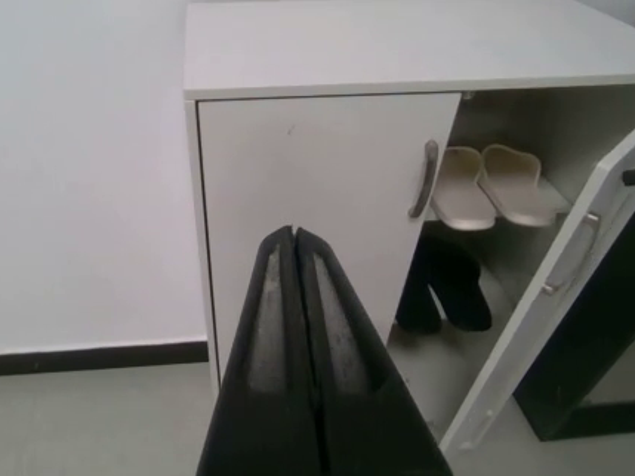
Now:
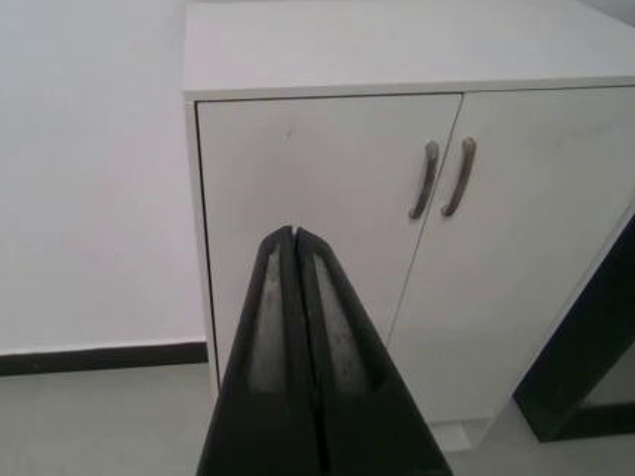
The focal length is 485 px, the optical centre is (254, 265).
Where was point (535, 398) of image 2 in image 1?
[535, 397]
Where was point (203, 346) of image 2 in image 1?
[204, 345]
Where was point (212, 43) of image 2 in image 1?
[212, 43]
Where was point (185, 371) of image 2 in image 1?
[186, 371]
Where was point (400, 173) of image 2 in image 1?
[400, 172]
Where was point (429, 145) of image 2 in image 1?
[429, 144]
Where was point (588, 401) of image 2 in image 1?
[587, 400]
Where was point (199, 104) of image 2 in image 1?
[200, 103]
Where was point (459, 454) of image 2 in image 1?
[459, 453]
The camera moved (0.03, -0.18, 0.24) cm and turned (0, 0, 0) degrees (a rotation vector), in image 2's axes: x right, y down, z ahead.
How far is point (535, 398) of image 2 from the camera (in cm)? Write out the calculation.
In image 1: (535, 397)
Lens distortion: small
Corrected for the turn = (535, 397) rotated by (0, 0, 0) degrees = (535, 397)
Disparity in y = 397 - 398 = -1 px, too small to triangulate
Depth ≈ 109.3 cm
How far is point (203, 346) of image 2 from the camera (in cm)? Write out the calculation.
In image 1: (204, 345)
Lens distortion: small
Corrected for the turn = (204, 345) rotated by (0, 0, 0) degrees = (204, 345)
Disparity in x = 204 - 203 = 1 px, too small to triangulate
Depth ≈ 120.8 cm
